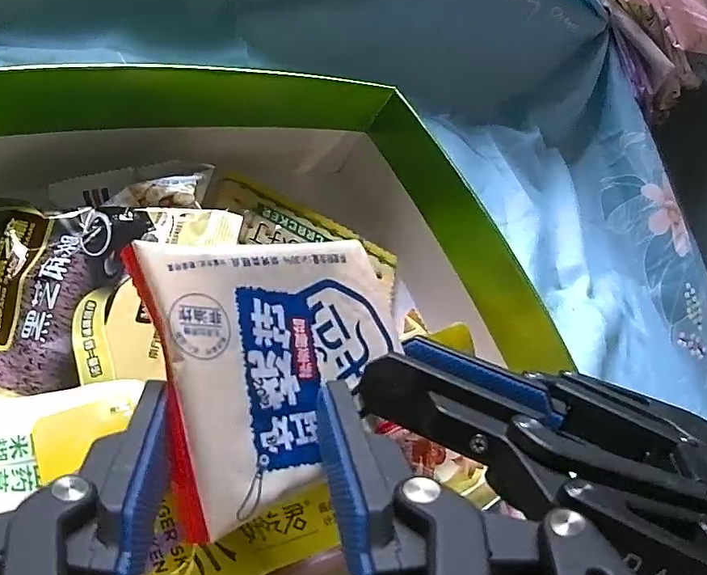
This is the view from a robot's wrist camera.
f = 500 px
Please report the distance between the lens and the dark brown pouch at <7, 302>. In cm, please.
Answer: 13.9 cm
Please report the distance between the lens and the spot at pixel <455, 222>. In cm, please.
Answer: 24.9 cm
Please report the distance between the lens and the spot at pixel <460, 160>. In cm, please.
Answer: 39.8 cm
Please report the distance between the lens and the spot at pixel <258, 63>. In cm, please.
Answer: 32.6 cm
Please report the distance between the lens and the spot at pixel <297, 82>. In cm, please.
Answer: 22.3 cm
